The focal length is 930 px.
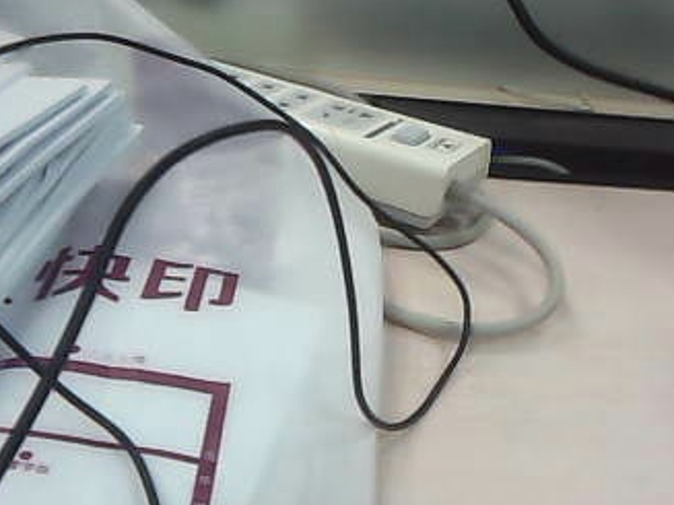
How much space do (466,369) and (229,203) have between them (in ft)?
0.392

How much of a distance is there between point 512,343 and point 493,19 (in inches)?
12.54

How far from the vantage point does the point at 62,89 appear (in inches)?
14.00

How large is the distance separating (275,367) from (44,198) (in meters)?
0.101

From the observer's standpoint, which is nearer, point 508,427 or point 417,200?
point 508,427

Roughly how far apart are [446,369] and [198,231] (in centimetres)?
11.4

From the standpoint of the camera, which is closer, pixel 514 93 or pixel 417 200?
pixel 417 200

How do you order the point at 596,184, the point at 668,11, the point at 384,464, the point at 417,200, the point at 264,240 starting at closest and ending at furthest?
the point at 384,464
the point at 264,240
the point at 417,200
the point at 596,184
the point at 668,11

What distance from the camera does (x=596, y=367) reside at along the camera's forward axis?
0.387 metres

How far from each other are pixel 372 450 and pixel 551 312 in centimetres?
14.6

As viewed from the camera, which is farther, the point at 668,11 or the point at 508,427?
the point at 668,11

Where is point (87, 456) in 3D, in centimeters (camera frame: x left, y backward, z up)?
(7.2, -26.9, -5.9)

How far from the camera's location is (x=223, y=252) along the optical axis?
14.52 inches

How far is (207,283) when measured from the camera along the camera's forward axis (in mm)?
349

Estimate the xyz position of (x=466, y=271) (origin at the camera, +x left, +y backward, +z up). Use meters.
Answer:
(-0.062, -0.445, -0.009)

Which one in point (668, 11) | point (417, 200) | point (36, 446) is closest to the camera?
point (36, 446)

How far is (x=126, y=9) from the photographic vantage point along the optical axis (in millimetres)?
443

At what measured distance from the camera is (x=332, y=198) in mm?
384

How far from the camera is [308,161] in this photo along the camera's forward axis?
409 mm

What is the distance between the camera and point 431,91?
25.54 inches

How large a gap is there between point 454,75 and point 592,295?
273 millimetres

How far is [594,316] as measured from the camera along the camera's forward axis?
0.423 metres

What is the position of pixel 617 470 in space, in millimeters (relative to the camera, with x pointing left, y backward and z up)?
(-101, -335, -78)
